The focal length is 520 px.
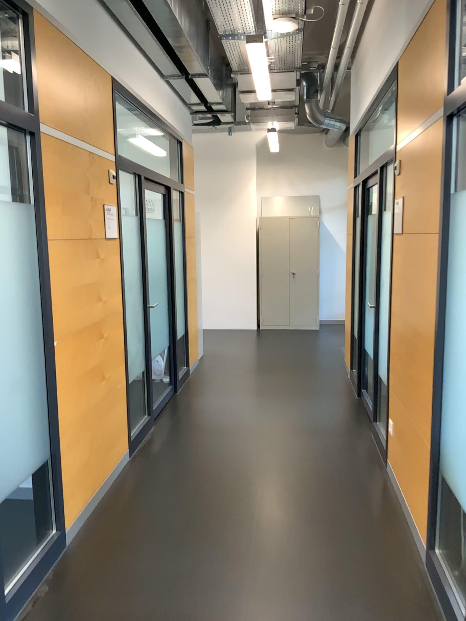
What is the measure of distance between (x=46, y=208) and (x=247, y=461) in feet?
7.16

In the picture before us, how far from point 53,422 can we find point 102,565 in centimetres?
73

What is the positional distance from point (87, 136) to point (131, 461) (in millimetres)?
2181

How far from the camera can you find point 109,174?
10.8 feet

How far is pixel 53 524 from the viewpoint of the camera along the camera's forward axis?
2.58 metres

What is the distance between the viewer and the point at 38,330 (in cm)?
239

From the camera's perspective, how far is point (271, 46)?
444 cm

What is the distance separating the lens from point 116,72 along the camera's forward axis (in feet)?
11.8

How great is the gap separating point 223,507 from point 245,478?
38 cm

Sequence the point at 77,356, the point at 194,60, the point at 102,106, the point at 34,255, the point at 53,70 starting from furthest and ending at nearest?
the point at 194,60 → the point at 102,106 → the point at 77,356 → the point at 53,70 → the point at 34,255

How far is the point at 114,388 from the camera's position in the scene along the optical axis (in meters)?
3.36

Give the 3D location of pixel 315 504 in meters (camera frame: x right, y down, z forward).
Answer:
(0.49, 1.17, 3.01)

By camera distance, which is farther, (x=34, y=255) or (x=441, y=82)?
(x=34, y=255)

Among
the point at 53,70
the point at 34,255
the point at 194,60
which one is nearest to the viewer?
the point at 34,255

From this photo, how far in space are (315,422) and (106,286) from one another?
2.13 meters

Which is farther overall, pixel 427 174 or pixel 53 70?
pixel 53 70

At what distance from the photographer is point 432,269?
7.65ft

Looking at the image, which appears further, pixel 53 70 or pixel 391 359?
pixel 391 359

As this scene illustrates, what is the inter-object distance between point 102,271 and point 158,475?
1390 millimetres

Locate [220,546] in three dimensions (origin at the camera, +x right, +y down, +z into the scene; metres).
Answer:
(-0.06, 1.24, 2.63)

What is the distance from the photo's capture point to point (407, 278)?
2803mm

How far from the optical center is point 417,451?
278 centimetres

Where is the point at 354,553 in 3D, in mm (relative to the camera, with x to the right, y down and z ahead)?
(605, 1233, 2551)
